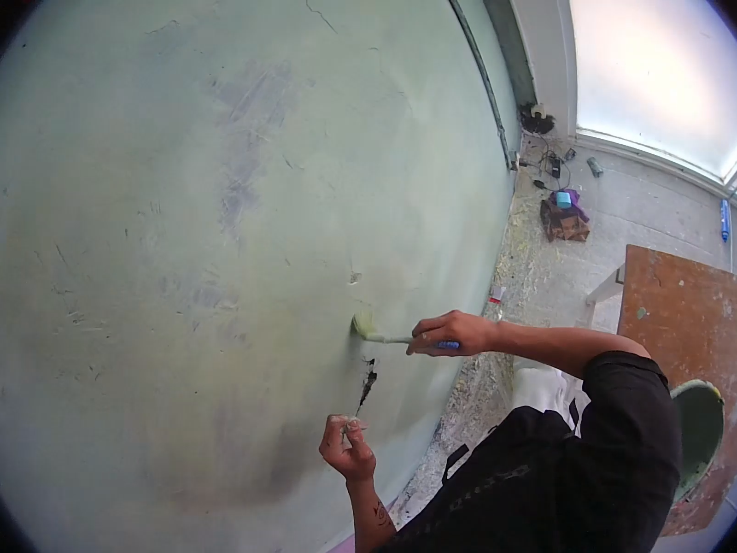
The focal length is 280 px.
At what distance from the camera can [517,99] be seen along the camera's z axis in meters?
1.13

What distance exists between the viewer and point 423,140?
525mm

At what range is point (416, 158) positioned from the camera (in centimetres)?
52.2

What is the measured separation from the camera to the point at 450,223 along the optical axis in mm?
734

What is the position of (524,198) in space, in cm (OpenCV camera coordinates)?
(87.4, -43.9, 136.9)

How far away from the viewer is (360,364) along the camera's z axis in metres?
0.56

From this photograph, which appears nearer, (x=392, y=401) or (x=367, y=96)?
(x=367, y=96)

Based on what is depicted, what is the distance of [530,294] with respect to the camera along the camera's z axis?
50.19 inches

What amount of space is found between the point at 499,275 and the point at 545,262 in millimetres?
268

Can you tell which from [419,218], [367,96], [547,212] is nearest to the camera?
[367,96]

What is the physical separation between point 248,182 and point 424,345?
33.5 cm

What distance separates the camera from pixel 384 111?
0.41 meters

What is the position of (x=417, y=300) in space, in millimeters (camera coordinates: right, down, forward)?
(121, 58, 687)

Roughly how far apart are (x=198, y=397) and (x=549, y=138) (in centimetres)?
187.5

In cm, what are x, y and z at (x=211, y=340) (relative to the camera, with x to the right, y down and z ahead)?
(-18.1, 7.3, 28.2)

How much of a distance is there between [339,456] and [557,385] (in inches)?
22.41

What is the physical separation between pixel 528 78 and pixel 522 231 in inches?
32.66

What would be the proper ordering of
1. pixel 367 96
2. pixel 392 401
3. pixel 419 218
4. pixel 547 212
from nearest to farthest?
pixel 367 96
pixel 419 218
pixel 392 401
pixel 547 212

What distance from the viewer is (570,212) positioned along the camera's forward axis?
1.18m

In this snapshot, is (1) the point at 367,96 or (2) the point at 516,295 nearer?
(1) the point at 367,96

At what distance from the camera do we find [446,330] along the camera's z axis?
1.339 feet

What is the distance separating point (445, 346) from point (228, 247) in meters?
0.33
